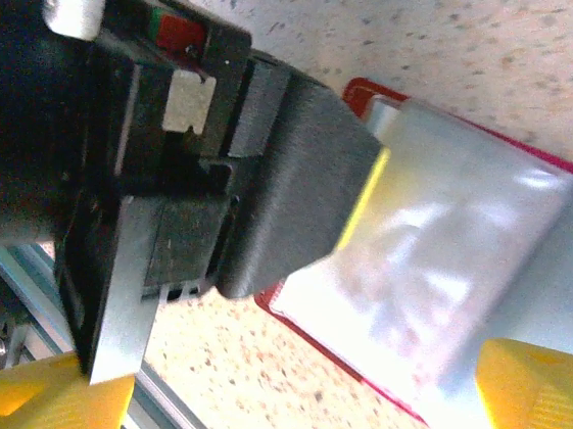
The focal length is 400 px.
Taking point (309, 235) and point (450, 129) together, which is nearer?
point (309, 235)

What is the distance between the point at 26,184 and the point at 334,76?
11.6cm

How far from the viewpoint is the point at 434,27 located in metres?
0.13

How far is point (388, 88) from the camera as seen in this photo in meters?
0.14

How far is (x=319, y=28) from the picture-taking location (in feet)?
0.51

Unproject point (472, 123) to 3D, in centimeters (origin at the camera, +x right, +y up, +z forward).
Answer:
(6.2, 3.0, 13.0)

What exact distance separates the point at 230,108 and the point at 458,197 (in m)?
0.09

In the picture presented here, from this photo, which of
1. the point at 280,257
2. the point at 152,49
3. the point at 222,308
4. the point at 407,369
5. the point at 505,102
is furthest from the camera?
the point at 222,308

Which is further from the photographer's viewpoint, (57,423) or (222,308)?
(222,308)

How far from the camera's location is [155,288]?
69 mm

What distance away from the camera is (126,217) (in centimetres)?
5.8

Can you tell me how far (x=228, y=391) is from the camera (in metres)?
0.20

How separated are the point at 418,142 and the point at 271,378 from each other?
12.4cm

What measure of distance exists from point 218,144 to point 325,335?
0.371ft

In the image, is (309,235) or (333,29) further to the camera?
(333,29)

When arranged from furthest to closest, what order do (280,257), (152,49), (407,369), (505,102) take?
(407,369) > (505,102) > (280,257) > (152,49)

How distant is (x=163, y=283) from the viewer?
69mm

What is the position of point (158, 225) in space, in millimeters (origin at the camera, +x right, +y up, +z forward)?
(-20, -2, 62)

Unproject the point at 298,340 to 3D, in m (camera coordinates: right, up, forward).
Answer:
(0.005, -0.055, 0.176)

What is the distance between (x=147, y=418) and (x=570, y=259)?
232 mm

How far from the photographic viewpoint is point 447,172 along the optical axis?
0.431ft

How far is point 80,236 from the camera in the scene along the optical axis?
7.6cm

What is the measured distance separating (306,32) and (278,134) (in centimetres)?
9.0
